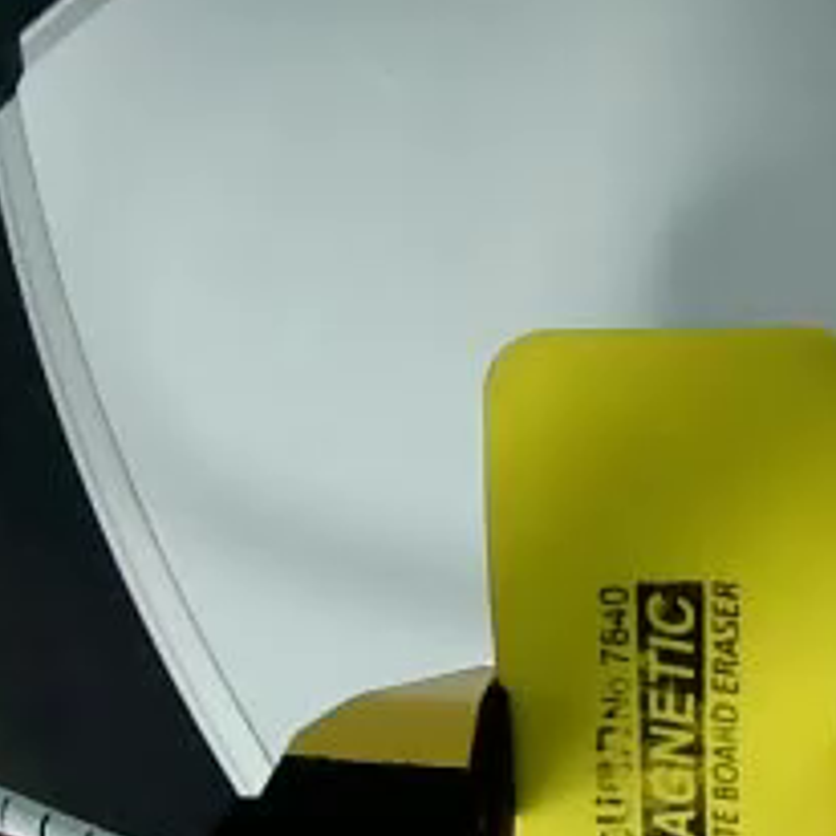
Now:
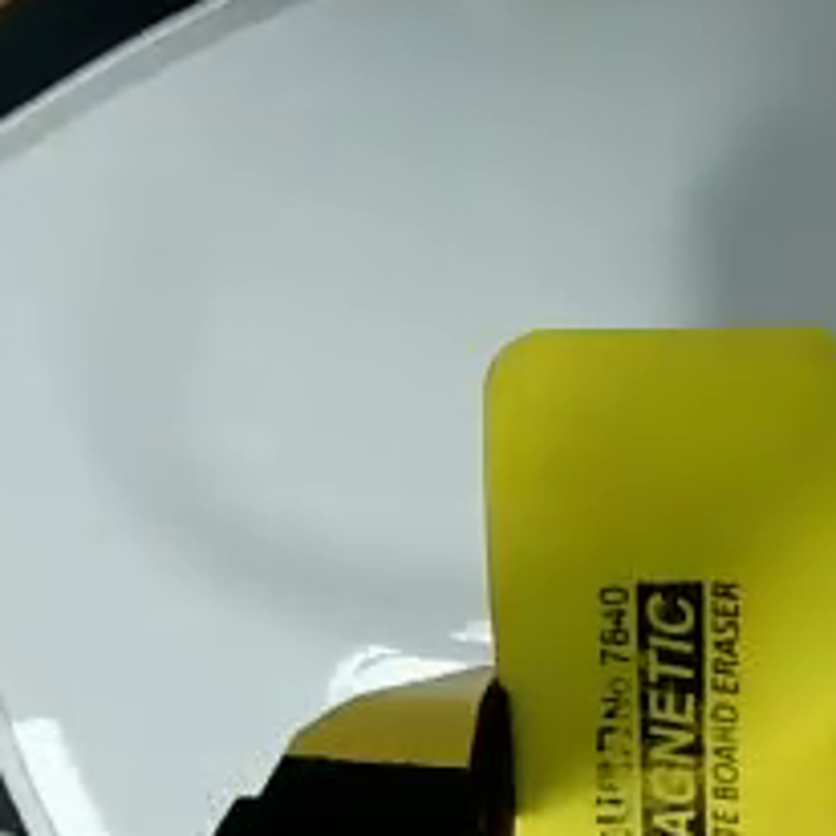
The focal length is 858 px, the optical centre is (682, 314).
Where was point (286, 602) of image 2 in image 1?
[588, 298]
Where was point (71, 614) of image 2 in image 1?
[279, 418]
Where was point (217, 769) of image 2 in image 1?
hidden
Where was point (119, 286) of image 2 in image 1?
[334, 21]
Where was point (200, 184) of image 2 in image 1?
out of view
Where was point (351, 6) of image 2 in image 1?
out of view
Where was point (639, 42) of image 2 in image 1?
out of view
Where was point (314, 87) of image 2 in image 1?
out of view
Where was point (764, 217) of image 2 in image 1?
out of view
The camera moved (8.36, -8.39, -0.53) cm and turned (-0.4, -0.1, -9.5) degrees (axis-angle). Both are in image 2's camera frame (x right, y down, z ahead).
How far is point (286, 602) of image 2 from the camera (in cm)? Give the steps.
Match in image 1: (588, 298)
Lens distortion: too large to triangulate
Estimated depth ≈ 19.8 cm
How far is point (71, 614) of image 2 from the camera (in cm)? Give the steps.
Match in image 1: (279, 418)
Lens distortion: too large to triangulate
Estimated depth ≈ 20.0 cm
